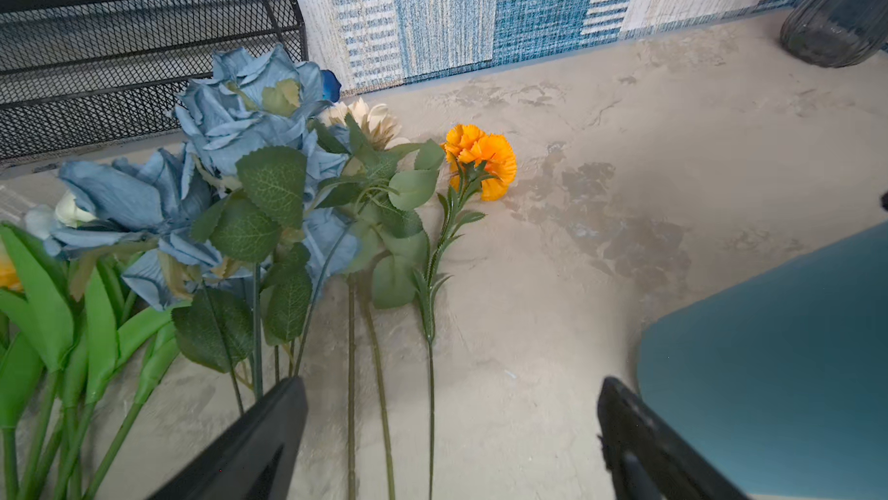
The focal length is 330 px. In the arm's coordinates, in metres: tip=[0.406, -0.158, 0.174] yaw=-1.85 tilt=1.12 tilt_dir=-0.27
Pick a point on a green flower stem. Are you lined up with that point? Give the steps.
Green flower stem: pixel (137, 406)
Spot straight below the gripper: (449, 444)
Gap right in the image ~ -0.219 m
Gap up in the image ~ 0.021 m
Image right, in the arm's axes = (cos(yaw), sin(yaw)) = (cos(-1.85), sin(-1.85)) = (-0.276, -0.961)
Image up, in the arm's axes = (-sin(yaw), cos(yaw)) = (0.961, -0.276)
Move = gap right * image right + gap up * image up = -0.219 * (-0.276, -0.961) + 0.021 * (0.961, -0.276) = (0.081, 0.205) m
Target = tip + move = (0.406, -0.158) + (0.081, 0.205) = (0.487, 0.047) m
Length of the move = sqrt(0.081**2 + 0.205**2) = 0.220 m
Lined up (within 0.02 m)? 0.220 >= 0.02, so no
